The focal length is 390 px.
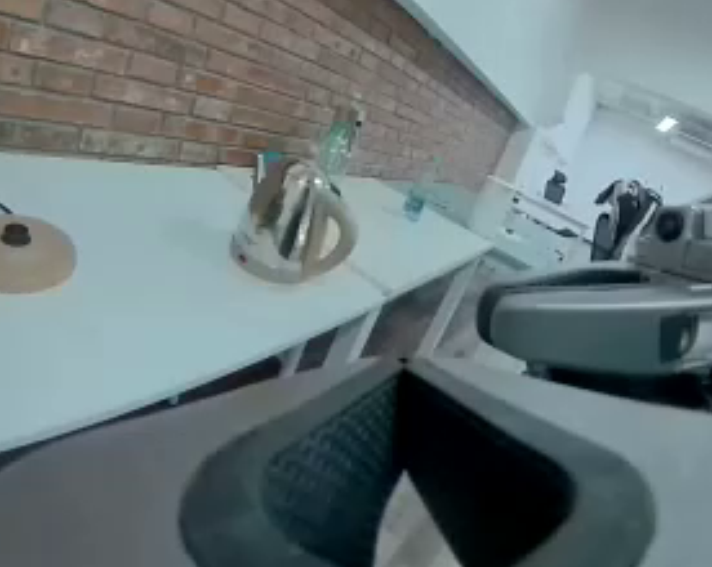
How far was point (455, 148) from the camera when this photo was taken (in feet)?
7.551

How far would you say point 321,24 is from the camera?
0.975 m

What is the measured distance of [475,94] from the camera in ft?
6.933

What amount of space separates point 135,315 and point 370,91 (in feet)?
3.953

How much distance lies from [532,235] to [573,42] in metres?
2.452

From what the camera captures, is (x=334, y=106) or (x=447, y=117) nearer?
(x=334, y=106)

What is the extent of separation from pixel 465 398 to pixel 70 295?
0.508 meters

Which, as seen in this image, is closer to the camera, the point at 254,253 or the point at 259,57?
the point at 254,253

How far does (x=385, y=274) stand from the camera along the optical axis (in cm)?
84.6

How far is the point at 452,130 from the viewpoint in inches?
83.45

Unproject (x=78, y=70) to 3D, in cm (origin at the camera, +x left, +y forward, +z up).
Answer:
(56.2, 61.0, 37.3)

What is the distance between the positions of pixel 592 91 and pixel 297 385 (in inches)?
223.15

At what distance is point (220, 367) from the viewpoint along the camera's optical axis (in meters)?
0.471

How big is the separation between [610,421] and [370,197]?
130.7 centimetres

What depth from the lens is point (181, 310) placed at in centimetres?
51.8

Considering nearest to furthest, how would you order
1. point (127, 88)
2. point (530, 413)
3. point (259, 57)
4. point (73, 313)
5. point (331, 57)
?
1. point (530, 413)
2. point (73, 313)
3. point (127, 88)
4. point (259, 57)
5. point (331, 57)

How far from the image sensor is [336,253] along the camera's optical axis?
64.0cm

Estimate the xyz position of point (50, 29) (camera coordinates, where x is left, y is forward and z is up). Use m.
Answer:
(0.584, 0.522, 0.413)

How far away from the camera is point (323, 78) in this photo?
1124 mm

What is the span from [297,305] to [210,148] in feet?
1.916

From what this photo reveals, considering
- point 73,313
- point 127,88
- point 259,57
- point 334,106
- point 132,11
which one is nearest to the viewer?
point 73,313

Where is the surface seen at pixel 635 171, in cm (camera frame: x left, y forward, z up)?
(-371.5, 423.7, 129.3)

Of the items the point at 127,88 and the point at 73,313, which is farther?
the point at 127,88
